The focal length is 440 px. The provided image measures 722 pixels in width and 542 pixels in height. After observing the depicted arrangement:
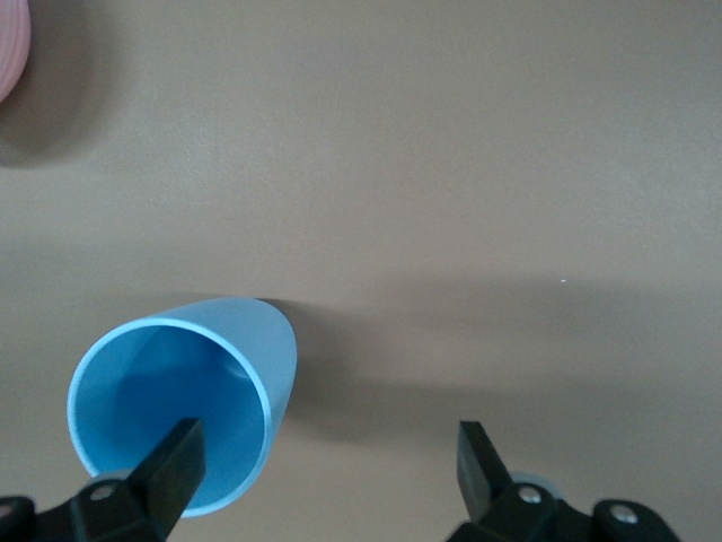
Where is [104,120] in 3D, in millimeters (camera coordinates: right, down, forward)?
(-152, -89, 253)

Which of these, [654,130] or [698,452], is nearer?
[654,130]

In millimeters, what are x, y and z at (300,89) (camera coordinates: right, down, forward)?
(-36, -103, 246)

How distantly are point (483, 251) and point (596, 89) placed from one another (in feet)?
0.352

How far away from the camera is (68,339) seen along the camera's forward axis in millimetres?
273

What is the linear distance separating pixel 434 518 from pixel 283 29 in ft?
1.011

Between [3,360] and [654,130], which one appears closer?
[654,130]

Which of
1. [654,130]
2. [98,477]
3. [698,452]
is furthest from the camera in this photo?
[698,452]

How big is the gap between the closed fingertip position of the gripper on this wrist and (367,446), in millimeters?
120

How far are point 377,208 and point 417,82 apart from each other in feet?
0.239

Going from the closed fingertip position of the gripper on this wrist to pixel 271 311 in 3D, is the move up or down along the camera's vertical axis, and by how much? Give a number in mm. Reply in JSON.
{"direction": "up", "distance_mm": 38}

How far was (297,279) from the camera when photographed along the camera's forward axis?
26.0cm

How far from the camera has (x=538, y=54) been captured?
0.779ft

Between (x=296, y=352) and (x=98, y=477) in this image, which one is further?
(x=296, y=352)

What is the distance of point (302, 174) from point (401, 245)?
0.230 ft

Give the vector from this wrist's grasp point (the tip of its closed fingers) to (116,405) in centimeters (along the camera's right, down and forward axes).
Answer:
(-9.5, -0.3, 2.2)

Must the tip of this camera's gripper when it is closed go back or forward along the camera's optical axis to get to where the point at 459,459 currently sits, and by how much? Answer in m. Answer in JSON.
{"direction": "back", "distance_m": 0.019}

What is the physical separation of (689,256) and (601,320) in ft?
0.198

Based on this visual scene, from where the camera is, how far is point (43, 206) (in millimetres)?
262

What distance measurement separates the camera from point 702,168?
0.792 ft

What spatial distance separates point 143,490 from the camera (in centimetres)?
11.3

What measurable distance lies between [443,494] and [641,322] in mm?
159

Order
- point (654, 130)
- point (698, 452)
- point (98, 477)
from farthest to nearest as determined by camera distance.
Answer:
point (698, 452), point (654, 130), point (98, 477)

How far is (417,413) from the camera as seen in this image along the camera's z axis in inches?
10.55

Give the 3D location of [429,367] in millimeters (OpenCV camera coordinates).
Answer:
(39, 57, 264)

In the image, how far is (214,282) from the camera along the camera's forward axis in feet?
0.863

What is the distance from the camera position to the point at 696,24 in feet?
0.761
